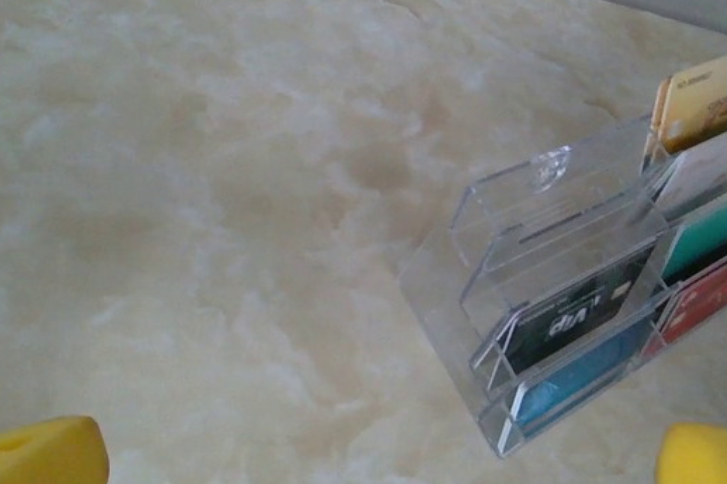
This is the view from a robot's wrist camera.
The distance between the lens and the red VIP card at pixel <720, 284> is 11.5in.
Taken left-right from the claw, the red VIP card at pixel <720, 284> is located 7.1in to the right.
